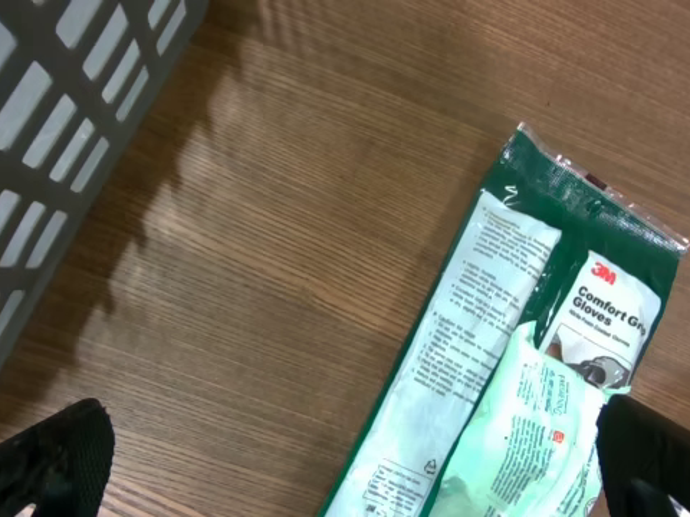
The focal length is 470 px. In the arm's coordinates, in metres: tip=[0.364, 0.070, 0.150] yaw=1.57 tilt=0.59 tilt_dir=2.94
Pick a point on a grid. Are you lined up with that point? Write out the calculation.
Grid: pixel (30, 76)
Going straight down, the gripper lands at: (314, 357)
Offset right in the picture: about -0.090 m
Offset up in the picture: about 0.090 m
Picture right, in the arm's axes = (cos(yaw), sin(yaw)) = (cos(1.57), sin(1.57)) = (0.001, 1.000)
Picture up, in the arm's axes = (-sin(yaw), cos(yaw)) = (-1.000, 0.001)
Move = offset right * picture right + offset up * picture up = -0.090 * (0.001, 1.000) + 0.090 * (-1.000, 0.001) = (-0.090, -0.090) m
New position = tip + move = (0.364, 0.070) + (-0.090, -0.090) = (0.274, -0.020) m
Distance to move = sqrt((-0.090)^2 + (-0.090)^2) = 0.127 m
Lined up (within 0.02 m)? 0.127 >= 0.02, so no
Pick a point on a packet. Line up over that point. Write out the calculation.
Packet: pixel (561, 260)
Going straight down, the gripper lands at: (314, 357)
Offset right in the picture: about 0.140 m
Offset up in the picture: about 0.055 m
Picture right, in the arm's axes = (cos(yaw), sin(yaw)) = (cos(1.57), sin(1.57)) = (0.001, 1.000)
Picture up, in the arm's axes = (-sin(yaw), cos(yaw)) = (-1.000, 0.001)
Move = offset right * picture right + offset up * picture up = 0.140 * (0.001, 1.000) + 0.055 * (-1.000, 0.001) = (-0.055, 0.140) m
New position = tip + move = (0.364, 0.070) + (-0.055, 0.140) = (0.309, 0.210) m
Distance to move = sqrt((-0.055)^2 + 0.140^2) = 0.150 m
Lined up already (within 0.02 m)? 0.150 >= 0.02, so no
